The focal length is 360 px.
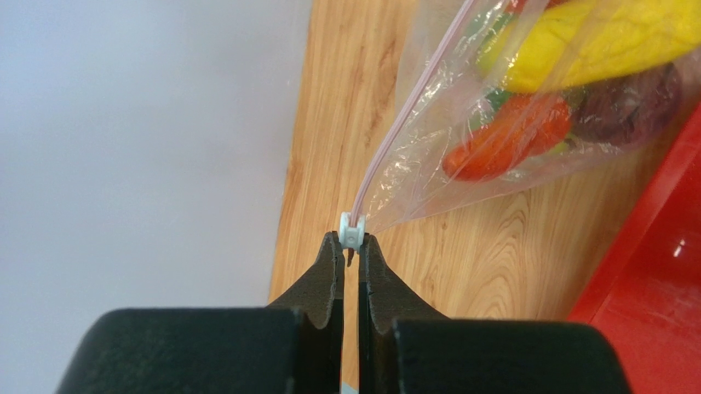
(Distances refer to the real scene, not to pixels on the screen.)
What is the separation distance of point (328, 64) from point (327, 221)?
211 mm

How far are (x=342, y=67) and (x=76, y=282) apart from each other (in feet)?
1.266

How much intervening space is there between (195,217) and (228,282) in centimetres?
12.6

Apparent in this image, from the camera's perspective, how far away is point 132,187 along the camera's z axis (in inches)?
14.60

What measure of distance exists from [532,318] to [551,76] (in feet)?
0.835

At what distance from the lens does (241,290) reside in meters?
0.540

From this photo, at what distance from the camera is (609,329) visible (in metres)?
0.315

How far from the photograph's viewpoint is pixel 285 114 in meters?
0.497

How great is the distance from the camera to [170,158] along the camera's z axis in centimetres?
38.9

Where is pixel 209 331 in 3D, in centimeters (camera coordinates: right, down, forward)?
(-1.3, 1.2, 3.2)

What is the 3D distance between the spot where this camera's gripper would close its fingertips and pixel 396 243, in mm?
295

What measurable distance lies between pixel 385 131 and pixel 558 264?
0.234 meters

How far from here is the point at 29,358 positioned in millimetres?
360

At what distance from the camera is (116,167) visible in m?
0.352

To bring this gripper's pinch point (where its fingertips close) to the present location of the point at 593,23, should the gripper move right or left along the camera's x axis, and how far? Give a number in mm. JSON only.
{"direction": "right", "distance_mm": 126}

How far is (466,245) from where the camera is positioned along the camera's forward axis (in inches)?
15.24

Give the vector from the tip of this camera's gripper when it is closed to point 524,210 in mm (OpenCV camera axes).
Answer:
(168, -9, 200)

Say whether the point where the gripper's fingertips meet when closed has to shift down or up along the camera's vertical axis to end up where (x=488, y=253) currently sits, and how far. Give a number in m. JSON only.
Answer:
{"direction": "down", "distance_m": 0.037}

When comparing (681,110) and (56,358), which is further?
(56,358)

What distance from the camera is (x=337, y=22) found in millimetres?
451

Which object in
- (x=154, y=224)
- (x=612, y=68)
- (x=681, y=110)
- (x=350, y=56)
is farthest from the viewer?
(x=350, y=56)

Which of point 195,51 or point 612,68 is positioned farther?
point 195,51

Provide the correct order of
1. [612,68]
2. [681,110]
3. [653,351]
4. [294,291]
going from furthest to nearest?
[653,351]
[681,110]
[612,68]
[294,291]

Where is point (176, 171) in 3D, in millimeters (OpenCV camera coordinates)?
(-203, -33, 400)

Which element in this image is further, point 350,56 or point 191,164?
point 350,56

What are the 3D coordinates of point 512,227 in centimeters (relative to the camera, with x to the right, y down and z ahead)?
(15.9, 2.7, 35.7)

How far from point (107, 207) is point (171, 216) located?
6.7 centimetres
